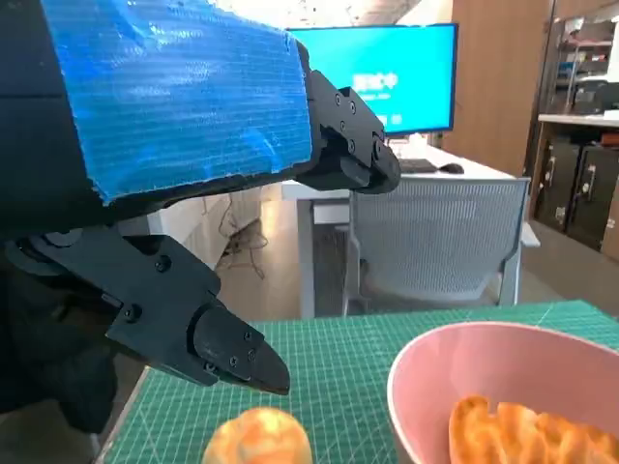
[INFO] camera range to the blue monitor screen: 48.4 in
